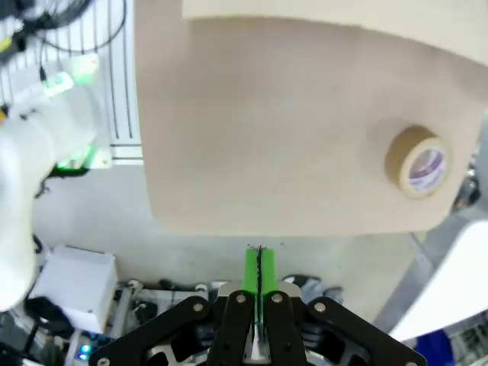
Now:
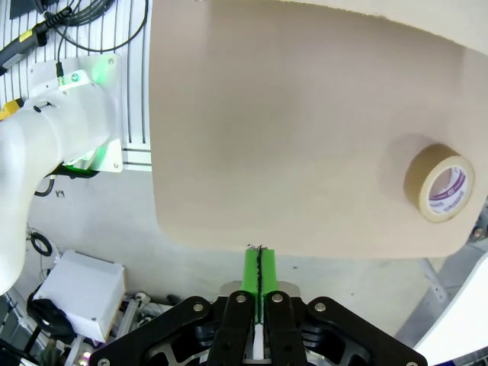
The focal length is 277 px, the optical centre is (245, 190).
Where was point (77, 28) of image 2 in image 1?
[56, 31]
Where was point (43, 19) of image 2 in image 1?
[21, 25]
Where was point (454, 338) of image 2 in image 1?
[442, 307]
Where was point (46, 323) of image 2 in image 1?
[44, 320]
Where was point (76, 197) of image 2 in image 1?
[63, 193]
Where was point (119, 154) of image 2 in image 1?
[107, 150]
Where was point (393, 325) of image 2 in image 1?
[382, 294]
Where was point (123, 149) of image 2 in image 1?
[110, 145]
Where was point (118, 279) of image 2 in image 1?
[110, 269]
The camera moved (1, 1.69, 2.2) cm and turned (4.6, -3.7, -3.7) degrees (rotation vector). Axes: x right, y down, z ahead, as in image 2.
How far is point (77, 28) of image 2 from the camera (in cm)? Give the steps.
Match in image 1: (56, 31)
Lens distortion: too large to triangulate
Estimated depth ≈ 40.3 cm
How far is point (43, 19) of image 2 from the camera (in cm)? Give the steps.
Match in image 1: (21, 25)
Lens distortion: too large to triangulate
Estimated depth ≈ 37.7 cm
